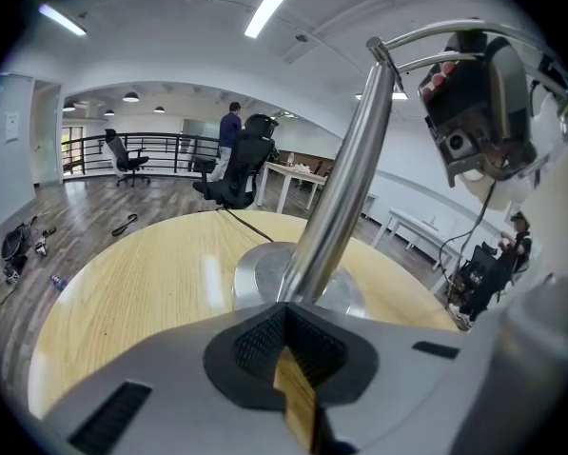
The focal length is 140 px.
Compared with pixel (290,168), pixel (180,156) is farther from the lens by 1.09 m.
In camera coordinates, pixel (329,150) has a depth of 4.66 m.
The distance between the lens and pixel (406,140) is 2.70 m.
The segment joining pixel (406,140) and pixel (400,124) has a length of 0.53 m.
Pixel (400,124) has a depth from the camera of 2.74 m.
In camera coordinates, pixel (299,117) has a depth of 3.25 m.
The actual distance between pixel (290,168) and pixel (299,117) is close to 2.63 m.
